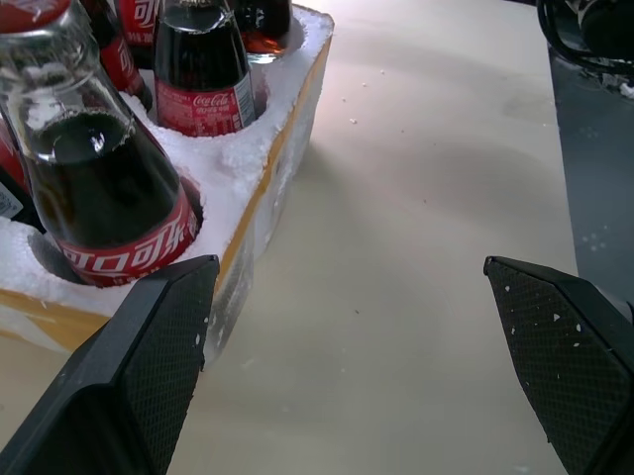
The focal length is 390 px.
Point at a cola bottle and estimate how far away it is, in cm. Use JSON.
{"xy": [201, 64], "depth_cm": 17.7}
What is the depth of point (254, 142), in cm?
19.0
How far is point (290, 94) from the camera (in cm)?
21.7
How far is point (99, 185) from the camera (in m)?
0.118
